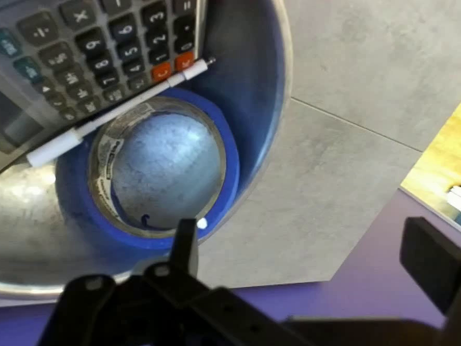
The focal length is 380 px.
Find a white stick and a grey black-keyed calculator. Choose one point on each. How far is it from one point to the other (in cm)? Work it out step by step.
White stick: pixel (118, 110), depth ≈ 21.5 cm
Grey black-keyed calculator: pixel (43, 72), depth ≈ 15.3 cm
Offset across the image ≈ 1.2 cm
Depth offset = 21.5 - 15.3 = 6.2 cm
Distance = √(offset across the image² + depth offset²) = √(1.2² + 6.2²) = 6.3 cm
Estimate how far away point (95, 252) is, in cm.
23.0
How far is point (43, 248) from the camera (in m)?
0.217
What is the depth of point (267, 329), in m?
0.083
